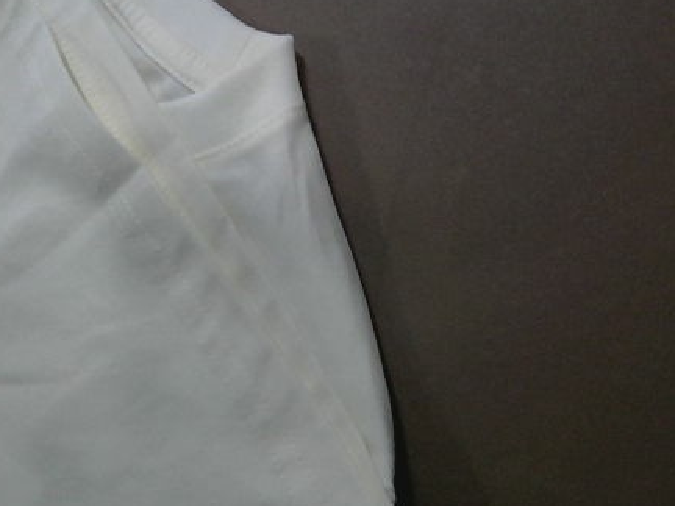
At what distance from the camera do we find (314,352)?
0.205 m

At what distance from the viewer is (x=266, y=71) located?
0.708ft

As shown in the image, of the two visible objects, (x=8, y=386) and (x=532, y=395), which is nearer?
(x=532, y=395)

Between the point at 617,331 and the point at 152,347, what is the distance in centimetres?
13.0

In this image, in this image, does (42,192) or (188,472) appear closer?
(188,472)

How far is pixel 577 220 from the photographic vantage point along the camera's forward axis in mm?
189

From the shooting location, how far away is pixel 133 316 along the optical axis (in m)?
0.221

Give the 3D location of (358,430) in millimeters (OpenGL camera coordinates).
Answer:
(6, -48, -200)

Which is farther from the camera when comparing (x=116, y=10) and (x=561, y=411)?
(x=116, y=10)

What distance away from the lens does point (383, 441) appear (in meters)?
0.198

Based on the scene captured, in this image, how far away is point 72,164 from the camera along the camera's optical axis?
0.232 m

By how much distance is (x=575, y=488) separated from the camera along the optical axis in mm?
184

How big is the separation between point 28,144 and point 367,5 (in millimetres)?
123

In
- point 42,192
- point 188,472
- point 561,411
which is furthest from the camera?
point 42,192

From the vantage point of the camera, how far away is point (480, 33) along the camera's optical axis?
0.655 feet

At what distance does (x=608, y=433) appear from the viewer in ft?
0.601

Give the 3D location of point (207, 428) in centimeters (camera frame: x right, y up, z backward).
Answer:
(-3.8, -5.1, -21.1)

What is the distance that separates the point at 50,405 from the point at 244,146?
10.2 centimetres

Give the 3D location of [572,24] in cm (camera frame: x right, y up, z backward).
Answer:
(6.2, 6.1, -19.3)

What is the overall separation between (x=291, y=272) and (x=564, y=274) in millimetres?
74

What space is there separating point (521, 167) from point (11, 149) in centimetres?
16.7

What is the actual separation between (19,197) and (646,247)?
191mm

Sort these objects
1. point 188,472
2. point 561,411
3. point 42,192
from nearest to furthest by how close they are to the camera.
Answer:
point 561,411 → point 188,472 → point 42,192
